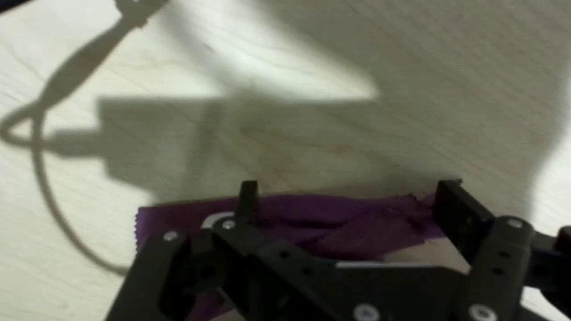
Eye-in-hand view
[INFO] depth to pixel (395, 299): 3 inches
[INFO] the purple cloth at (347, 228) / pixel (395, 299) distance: 4 inches
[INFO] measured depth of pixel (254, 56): 6 inches
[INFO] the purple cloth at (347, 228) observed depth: 7 inches
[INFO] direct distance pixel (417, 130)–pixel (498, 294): 4 inches
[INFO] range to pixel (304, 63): 6 inches
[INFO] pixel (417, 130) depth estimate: 6 inches
